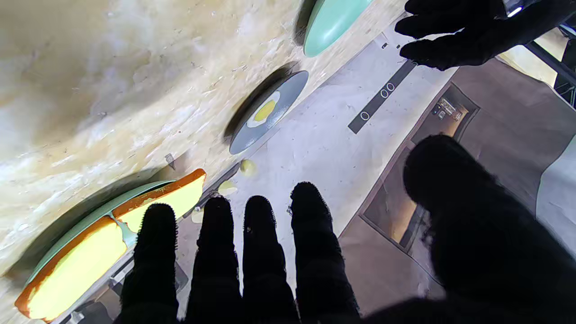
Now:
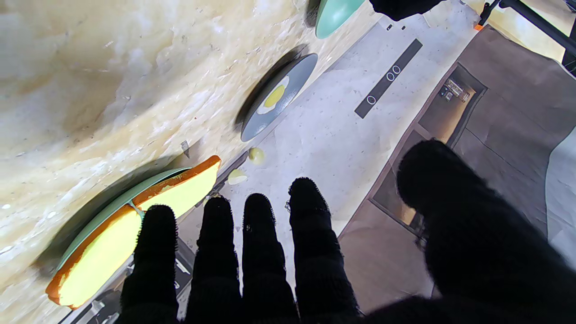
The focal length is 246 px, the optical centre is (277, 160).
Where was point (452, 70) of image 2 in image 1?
[445, 89]
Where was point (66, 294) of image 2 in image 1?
[37, 308]
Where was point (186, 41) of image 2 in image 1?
[165, 60]
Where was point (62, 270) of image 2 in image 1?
[33, 283]
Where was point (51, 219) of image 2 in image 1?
[22, 231]
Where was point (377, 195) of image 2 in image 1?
[368, 211]
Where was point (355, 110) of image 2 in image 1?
[349, 126]
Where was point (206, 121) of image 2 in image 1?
[192, 134]
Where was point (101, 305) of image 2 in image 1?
[81, 316]
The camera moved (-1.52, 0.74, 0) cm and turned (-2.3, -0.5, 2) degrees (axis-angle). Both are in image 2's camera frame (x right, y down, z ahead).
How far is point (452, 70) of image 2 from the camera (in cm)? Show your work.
Same point in image 1: (445, 89)
Lens distortion: small
Without the rotation = (445, 89) rotated by (2.3, 0.5, -2) degrees = (448, 72)
Disparity in x = 448 − 452 = -4 px, too small to triangulate
Estimated depth ≈ 84.9 cm
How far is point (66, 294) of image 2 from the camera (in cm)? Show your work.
Same point in image 1: (37, 308)
Lens distortion: too large to triangulate
Estimated depth ≈ 22.2 cm
